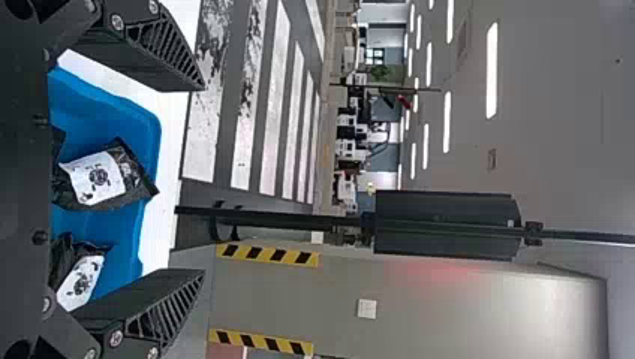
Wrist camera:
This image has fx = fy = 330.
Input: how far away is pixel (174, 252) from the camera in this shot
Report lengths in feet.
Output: 6.3
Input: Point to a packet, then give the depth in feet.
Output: (101, 178), 1.2 ft
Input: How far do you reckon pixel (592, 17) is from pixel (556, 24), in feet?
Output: 1.7
